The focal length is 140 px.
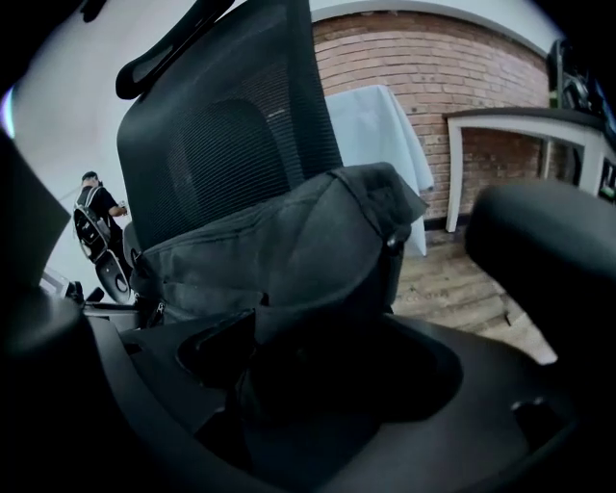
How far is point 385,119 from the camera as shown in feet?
0.588

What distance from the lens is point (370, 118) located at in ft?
0.615

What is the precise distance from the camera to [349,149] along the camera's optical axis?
229mm

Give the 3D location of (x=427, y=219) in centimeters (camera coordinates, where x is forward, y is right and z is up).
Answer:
(77.9, 77.8, 16.2)

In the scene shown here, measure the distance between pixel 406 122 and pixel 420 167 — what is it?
82mm

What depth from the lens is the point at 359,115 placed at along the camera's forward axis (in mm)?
190

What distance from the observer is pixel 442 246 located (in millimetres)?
684

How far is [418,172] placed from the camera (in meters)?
0.211

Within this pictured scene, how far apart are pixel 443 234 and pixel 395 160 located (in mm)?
906

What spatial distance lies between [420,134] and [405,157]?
0.684 metres

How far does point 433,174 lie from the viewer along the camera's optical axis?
627mm

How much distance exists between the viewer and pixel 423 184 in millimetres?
218

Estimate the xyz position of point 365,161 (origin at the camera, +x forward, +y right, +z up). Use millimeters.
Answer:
(227, 101, 147)

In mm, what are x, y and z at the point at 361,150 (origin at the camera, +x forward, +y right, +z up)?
(222, 94, 165)

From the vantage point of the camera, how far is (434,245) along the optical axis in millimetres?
711

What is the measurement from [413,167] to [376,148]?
74mm
